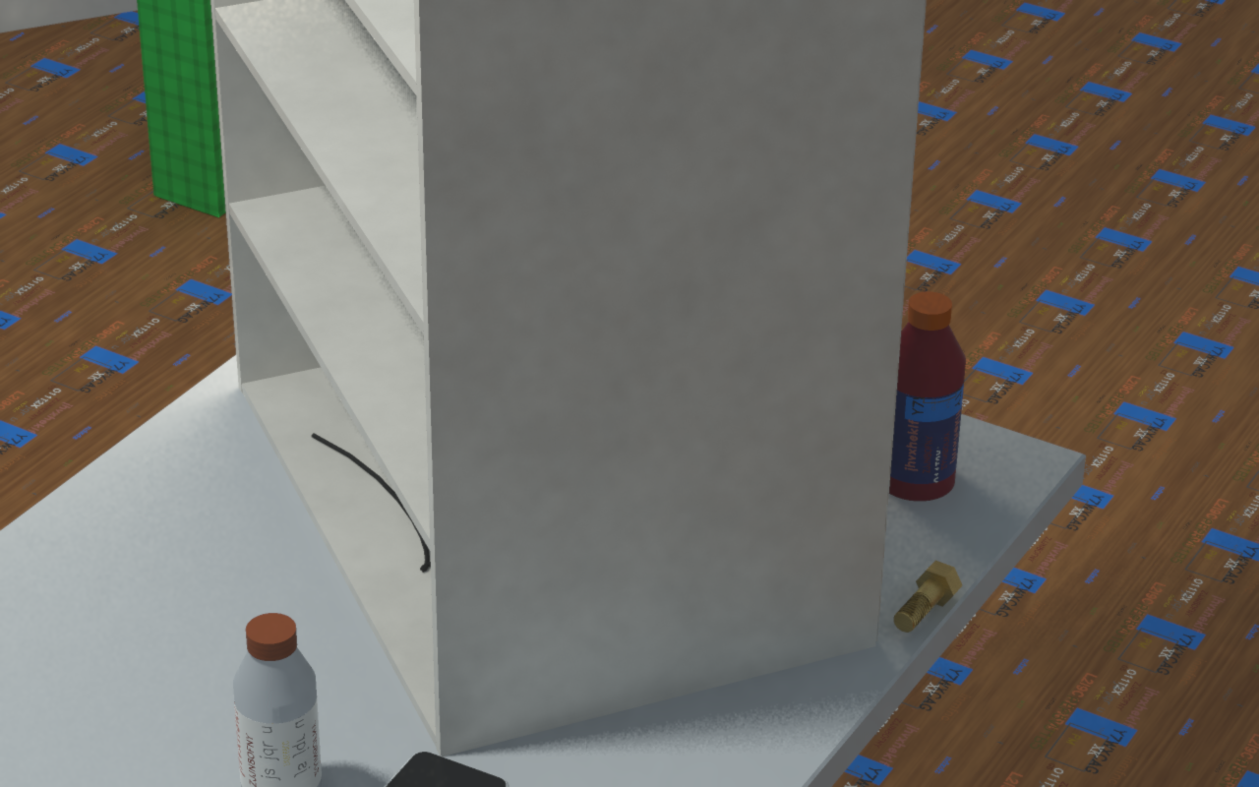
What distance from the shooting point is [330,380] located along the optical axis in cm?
192.2

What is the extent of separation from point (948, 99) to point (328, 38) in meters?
2.047

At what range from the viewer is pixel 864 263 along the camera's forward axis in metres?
1.774

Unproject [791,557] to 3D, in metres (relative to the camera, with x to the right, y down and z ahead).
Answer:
(0.103, 0.104, 1.878)

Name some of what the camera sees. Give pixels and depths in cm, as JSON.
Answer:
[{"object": "bottle", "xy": [276, 708], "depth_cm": 174.9}]

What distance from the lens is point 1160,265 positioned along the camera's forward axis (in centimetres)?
357.3

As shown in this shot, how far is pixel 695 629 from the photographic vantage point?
1.878 meters

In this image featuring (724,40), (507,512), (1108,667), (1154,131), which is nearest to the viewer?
(724,40)

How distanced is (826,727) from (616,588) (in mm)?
169

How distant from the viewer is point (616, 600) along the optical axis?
1.839 meters

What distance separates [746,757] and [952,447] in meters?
0.331

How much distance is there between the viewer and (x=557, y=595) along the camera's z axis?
1818 mm

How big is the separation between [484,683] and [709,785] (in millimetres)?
154

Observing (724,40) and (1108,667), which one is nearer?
(724,40)

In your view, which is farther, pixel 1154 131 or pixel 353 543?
pixel 1154 131

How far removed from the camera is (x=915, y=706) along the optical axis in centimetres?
286.6

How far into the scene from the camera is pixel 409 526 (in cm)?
204.0

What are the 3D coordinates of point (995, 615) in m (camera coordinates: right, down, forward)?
(0.372, 0.225, 2.989)
